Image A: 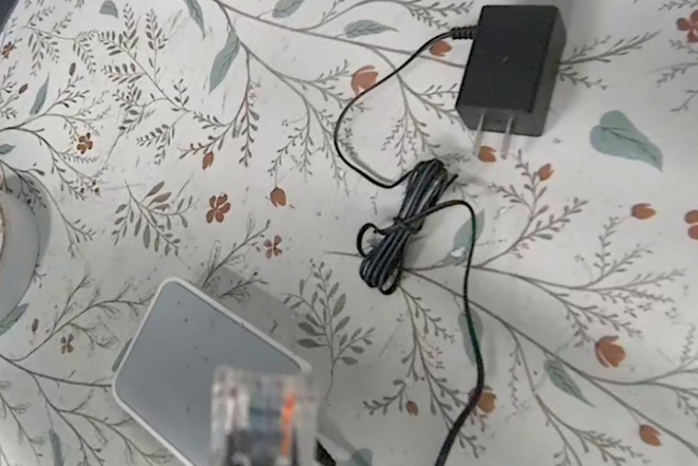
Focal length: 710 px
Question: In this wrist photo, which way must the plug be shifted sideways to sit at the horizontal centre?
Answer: left

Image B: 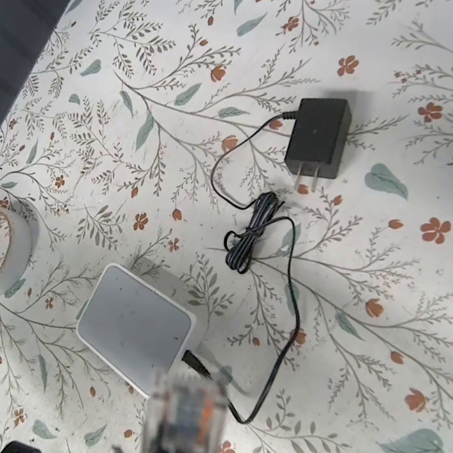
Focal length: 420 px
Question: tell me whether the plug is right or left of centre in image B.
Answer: right

